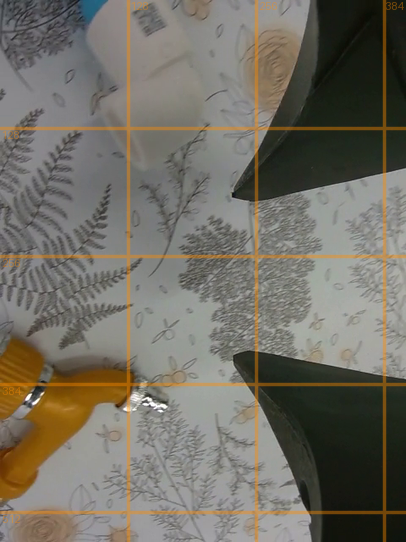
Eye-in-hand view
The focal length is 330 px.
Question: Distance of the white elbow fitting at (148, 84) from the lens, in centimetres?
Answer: 13.3 cm.

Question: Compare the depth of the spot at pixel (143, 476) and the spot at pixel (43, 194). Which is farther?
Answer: The spot at pixel (143, 476).

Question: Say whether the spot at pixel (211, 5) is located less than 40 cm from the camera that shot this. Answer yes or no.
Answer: Yes.

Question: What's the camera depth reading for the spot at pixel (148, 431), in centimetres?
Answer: 22.1 cm.

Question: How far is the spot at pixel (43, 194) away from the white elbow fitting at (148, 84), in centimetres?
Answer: 8.0 cm.

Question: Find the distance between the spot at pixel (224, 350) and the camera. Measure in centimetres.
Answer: 21.5 cm.

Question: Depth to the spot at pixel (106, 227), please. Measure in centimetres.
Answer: 18.1 cm.

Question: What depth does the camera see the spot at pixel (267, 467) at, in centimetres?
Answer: 24.9 cm.

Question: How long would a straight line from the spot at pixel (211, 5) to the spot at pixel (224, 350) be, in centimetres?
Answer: 19.0 cm.

